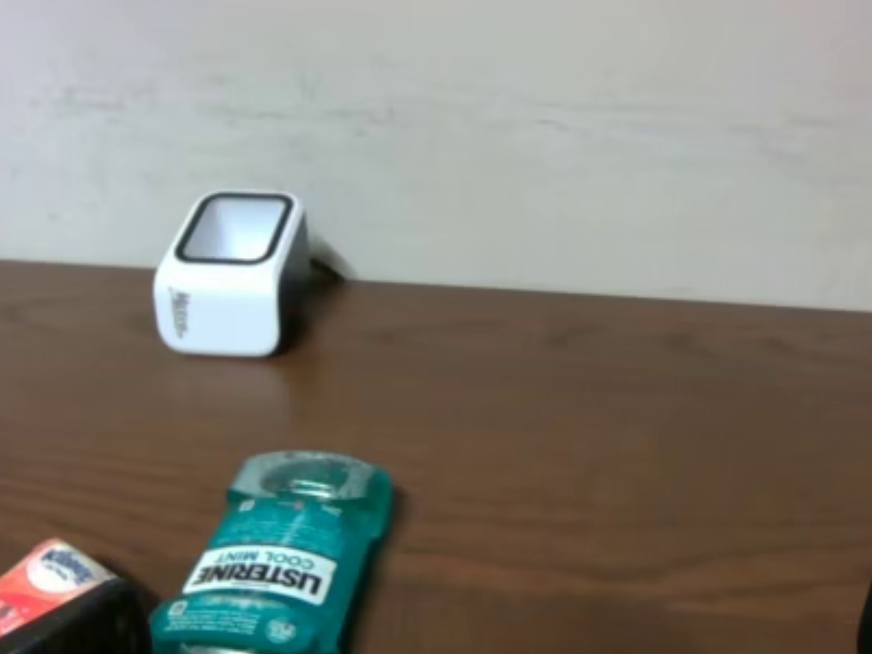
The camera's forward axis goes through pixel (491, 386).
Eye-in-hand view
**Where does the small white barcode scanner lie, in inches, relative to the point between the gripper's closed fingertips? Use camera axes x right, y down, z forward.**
(-6.9, -4.5, 15.0)

